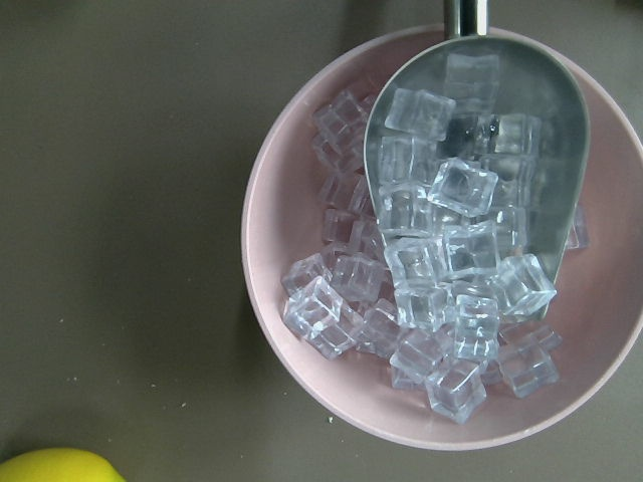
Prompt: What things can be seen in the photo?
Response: A pink bowl, a metal scoop, many clear cubes and part of a yellow object are in view on a dark surface.

Prompt: How far is the surface at 478,282 away from the surface at 80,92 in centimetres? Just the number.
Response: 27.7

Prompt: How far does the pink bowl at pixel 262,251 lie from the point of view of this shot in centimetres? Just the number.
Response: 23.5

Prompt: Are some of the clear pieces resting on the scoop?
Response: Yes, several are.

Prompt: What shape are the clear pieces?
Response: Roughly cube-shaped.

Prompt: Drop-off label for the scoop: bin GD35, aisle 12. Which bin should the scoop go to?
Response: The scoop should go to bin GD35.

